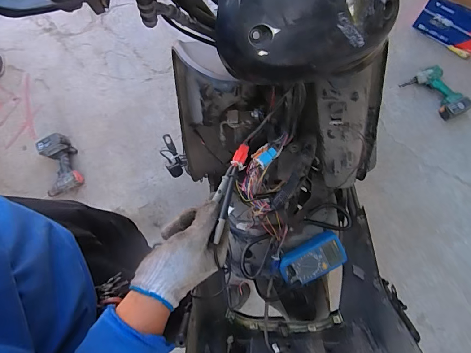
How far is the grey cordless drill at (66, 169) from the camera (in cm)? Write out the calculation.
Edges: (52, 133), (68, 192)
True span ≈ 25.5 cm
Span in the image = √((68 - 52)² + (192 - 133)²) = 61 px
Focal length ≈ 310 px
Depth = focal length × true span / span in the image = 310 × 25.5 / 61 = 129.6 cm
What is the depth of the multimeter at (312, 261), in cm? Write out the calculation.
Edges: (282, 277), (341, 242)
True span ≈ 14.3 cm
Span in the image = √((341 - 282)² + (277 - 242)²) = 69 px
Depth = focal length × true span / span in the image = 310 × 14.3 / 69 = 64.2 cm
